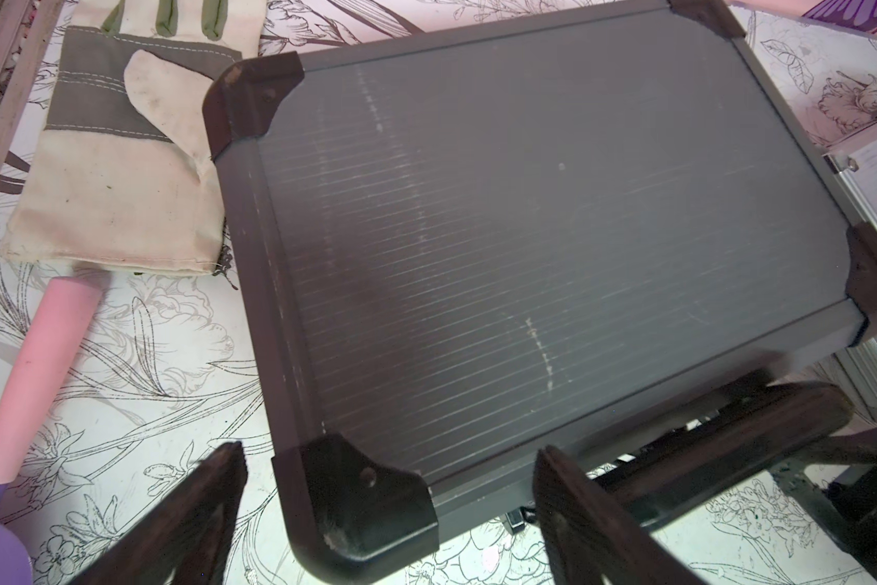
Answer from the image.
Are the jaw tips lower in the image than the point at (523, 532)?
no
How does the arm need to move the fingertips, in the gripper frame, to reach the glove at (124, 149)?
left 18.3 centimeters, up 4.7 centimeters, forward 18.6 centimeters
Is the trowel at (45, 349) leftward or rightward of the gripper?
left
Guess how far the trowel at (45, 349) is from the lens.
19.3 centimeters
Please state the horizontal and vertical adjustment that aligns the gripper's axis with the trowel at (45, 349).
left 19.2 centimeters, down 3.7 centimeters
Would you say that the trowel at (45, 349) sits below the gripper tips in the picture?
no
